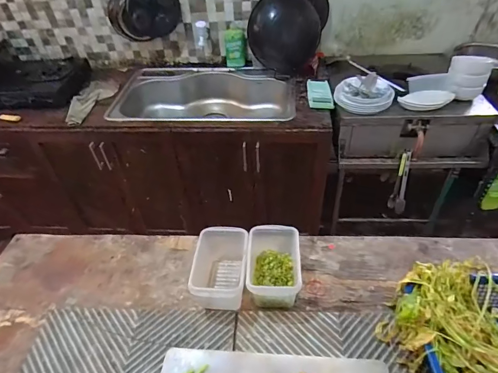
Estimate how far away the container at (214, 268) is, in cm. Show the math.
Edge pixels: (218, 226), (218, 309)
Actual size ≈ 17.6 cm
Size in pixels = 309 − 226 = 83 px
Focal length ≈ 340 px
Distance from the camera = focal length × actual size / size in pixels = 340 × 17.6 / 83 = 72.1 cm
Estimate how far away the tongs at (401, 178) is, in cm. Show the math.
Edge pixels: (405, 150), (397, 214)
Actual size ≈ 26.6 cm
Size in pixels = √((405 − 397)² + (214 − 150)²) = 64 px
Distance from the camera = focal length × actual size / size in pixels = 340 × 26.6 / 64 = 141.3 cm
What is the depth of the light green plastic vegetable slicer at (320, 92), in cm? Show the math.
Edge pixels: (320, 81), (320, 109)
Actual size ≈ 12.6 cm
Size in pixels = 109 − 81 = 28 px
Distance from the camera = focal length × actual size / size in pixels = 340 × 12.6 / 28 = 153.0 cm
